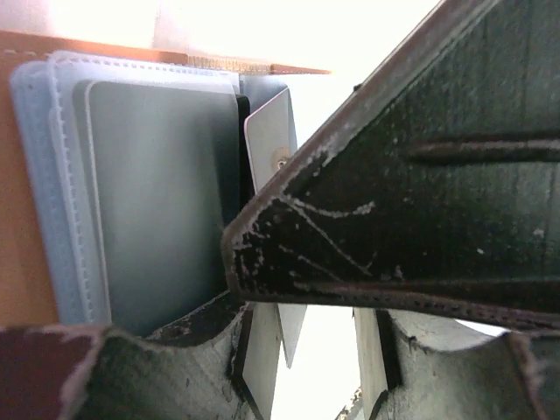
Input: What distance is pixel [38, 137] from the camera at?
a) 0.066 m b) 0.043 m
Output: a
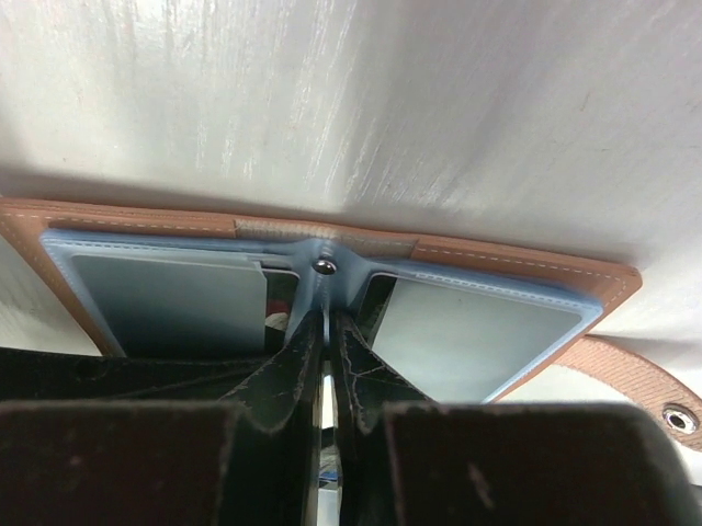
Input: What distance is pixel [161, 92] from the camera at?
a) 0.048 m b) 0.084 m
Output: b
